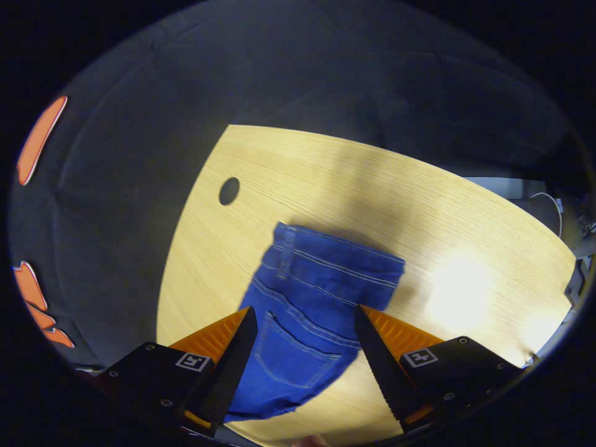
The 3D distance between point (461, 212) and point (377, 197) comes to 9.7 cm.
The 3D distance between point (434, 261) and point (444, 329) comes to 8.5 cm.
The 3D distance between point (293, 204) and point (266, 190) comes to 5.9 cm.
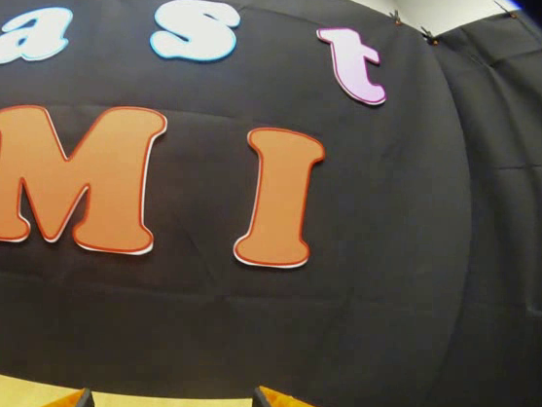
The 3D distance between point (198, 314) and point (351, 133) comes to 57.3 cm.
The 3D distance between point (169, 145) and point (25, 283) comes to 42.9 cm.
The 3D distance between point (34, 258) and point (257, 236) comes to 44.5 cm.
